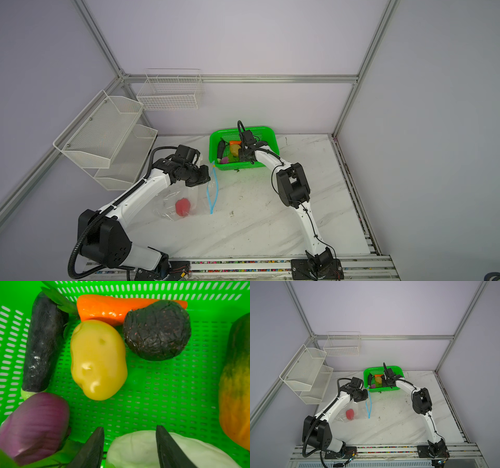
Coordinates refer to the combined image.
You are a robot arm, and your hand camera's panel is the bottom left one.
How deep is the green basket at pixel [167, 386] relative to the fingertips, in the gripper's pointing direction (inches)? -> approx. 2.3 in
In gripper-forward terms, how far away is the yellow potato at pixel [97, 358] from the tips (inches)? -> approx. 1.8 in
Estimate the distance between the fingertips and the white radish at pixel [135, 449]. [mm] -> approx. 26 mm
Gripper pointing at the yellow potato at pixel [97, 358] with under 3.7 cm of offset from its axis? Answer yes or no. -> no
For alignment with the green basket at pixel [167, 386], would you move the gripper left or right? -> right
